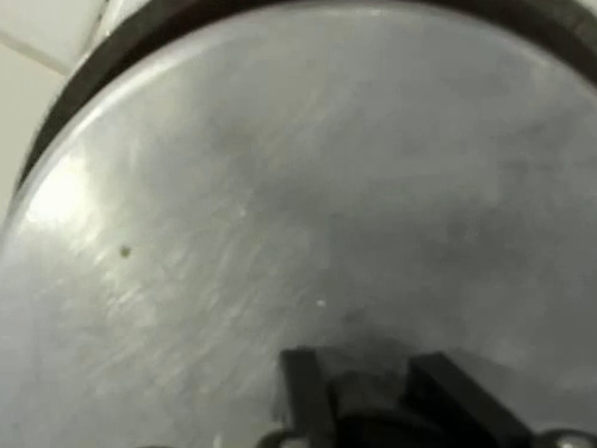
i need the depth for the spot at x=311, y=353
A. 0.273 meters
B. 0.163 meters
B

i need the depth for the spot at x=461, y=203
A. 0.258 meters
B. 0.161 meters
B

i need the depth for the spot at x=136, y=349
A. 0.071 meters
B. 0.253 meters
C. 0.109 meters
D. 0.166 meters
D

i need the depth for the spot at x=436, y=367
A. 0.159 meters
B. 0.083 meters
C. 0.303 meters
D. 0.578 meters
A

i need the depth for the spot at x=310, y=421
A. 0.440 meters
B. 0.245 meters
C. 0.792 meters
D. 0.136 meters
D

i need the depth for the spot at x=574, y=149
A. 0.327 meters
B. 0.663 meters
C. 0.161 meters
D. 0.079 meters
C

